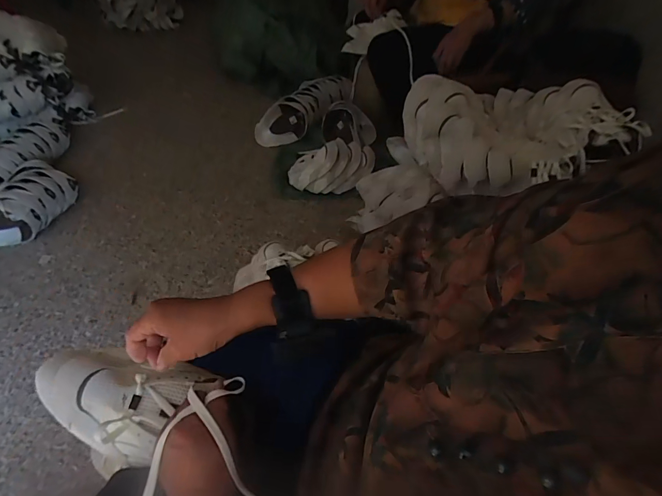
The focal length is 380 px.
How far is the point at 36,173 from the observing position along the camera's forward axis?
1127mm

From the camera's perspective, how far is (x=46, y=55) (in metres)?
1.306

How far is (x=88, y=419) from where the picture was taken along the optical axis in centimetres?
39.7

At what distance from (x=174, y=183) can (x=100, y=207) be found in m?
0.252

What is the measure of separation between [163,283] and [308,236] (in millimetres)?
464

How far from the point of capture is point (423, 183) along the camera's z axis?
2.723ft

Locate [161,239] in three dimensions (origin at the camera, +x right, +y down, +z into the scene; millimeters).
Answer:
(-526, -25, 1135)

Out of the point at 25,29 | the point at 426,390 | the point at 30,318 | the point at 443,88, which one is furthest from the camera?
the point at 25,29

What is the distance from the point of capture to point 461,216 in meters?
0.327

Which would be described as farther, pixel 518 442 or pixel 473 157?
pixel 473 157

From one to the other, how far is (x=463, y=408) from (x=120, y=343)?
92.0 centimetres

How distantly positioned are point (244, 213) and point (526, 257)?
3.568 feet

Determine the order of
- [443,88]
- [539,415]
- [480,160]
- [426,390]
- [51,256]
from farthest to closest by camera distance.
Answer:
[51,256] > [443,88] > [480,160] > [426,390] > [539,415]

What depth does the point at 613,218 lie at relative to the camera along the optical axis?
0.203 metres

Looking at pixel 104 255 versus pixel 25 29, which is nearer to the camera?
pixel 104 255

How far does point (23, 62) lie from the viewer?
126.7 cm

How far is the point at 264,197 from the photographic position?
4.266 feet

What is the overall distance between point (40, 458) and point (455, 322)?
0.902 m

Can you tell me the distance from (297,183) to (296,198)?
0.169 feet

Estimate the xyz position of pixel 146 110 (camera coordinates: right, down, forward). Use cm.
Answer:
(-81.4, -60.4, 161.0)

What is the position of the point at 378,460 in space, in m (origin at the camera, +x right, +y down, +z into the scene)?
(0.034, 0.154, 0.273)

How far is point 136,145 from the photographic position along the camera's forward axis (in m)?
1.411

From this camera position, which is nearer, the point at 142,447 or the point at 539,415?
the point at 539,415
